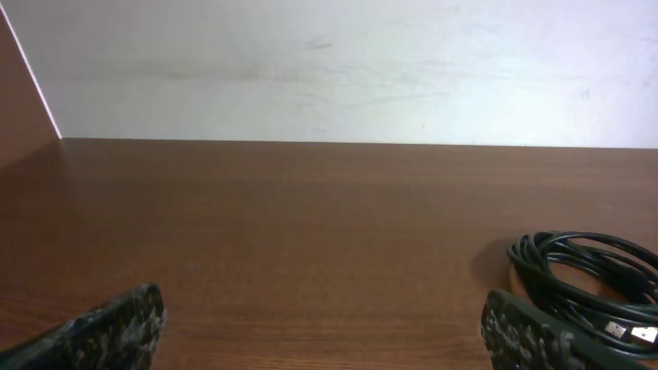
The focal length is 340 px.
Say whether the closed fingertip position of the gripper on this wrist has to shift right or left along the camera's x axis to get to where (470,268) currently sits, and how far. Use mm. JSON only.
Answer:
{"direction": "right", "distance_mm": 148}

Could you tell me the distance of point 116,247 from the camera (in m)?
0.377

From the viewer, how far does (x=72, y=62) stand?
1.940 ft

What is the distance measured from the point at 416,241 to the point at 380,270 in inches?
2.64

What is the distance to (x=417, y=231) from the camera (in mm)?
400

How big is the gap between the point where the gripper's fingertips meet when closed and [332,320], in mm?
216

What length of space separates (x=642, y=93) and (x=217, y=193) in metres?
0.717

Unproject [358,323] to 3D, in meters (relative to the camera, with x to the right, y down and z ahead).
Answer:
(0.025, 0.120, 0.291)

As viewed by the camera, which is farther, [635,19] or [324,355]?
[635,19]

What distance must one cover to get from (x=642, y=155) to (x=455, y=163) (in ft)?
1.122

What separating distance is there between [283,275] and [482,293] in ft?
0.642

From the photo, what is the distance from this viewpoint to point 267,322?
0.292 m

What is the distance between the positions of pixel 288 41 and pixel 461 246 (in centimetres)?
41.7

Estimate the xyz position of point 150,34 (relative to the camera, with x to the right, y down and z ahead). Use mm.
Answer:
(-304, -257, 562)

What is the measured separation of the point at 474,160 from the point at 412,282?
12.51 inches

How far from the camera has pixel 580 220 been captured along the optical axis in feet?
1.373

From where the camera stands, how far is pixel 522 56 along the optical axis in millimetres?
543

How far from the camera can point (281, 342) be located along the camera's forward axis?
0.274m

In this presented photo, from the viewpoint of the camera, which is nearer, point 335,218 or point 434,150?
point 335,218

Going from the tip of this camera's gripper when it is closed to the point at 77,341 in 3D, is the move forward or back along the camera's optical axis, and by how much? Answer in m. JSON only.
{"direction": "back", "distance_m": 0.033}

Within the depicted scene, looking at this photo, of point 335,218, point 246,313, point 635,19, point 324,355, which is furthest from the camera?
point 635,19

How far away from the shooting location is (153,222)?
417 millimetres

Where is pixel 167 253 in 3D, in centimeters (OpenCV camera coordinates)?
(-18.0, 7.5, 36.8)

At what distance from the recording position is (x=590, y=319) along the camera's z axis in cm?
26.6

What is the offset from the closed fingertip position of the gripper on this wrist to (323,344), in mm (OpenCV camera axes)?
(-4, 97, 178)

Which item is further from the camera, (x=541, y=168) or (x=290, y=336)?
(x=541, y=168)

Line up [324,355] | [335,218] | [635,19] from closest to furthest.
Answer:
[324,355], [335,218], [635,19]
